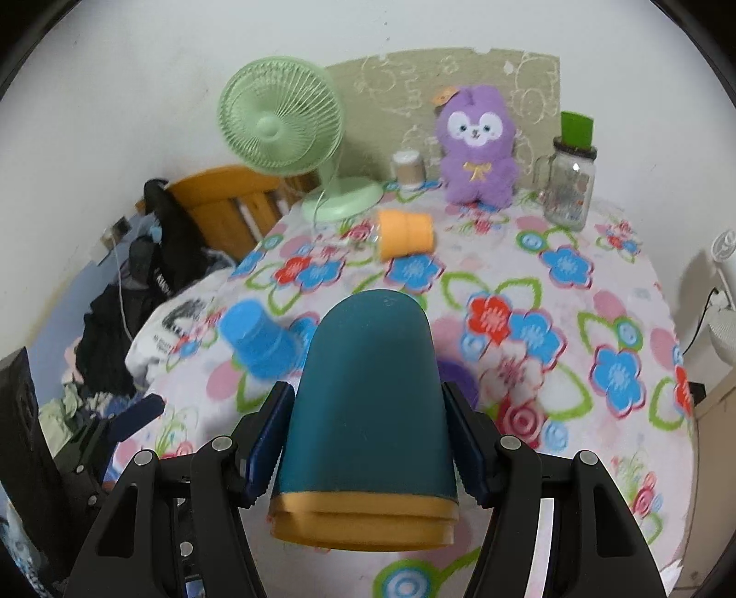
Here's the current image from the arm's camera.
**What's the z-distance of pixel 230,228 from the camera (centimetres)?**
Around 86.3 cm

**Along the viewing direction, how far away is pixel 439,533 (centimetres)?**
Around 5.8 cm

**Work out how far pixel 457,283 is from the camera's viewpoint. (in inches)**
Around 13.4 in

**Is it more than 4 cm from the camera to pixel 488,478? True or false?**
True

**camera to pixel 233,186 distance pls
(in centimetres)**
Around 69.4 cm

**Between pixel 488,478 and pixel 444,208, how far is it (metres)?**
Around 0.472 m

